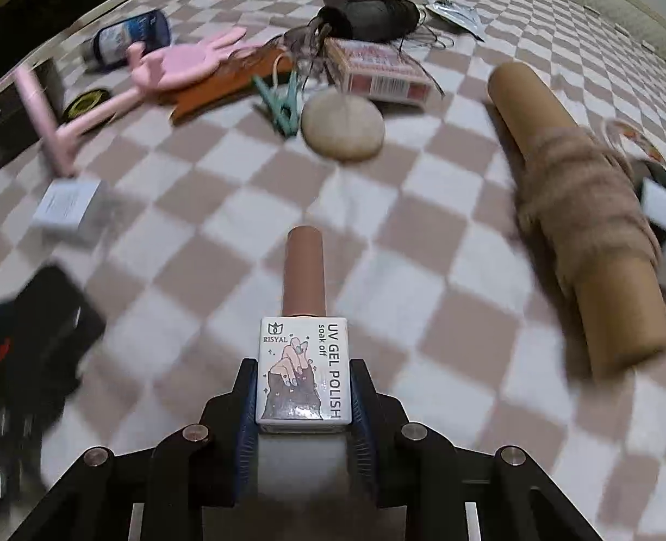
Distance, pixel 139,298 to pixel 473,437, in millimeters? The distance is about 157 mm.
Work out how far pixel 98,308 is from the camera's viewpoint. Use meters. Depth: 0.137 m.
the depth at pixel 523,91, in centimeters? It's roughly 16.0 cm from the lens.
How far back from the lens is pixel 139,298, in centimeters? Roughly 14.0 cm from the viewpoint.
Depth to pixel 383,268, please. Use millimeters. Estimated at 147 mm.
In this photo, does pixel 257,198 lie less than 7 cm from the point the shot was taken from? no
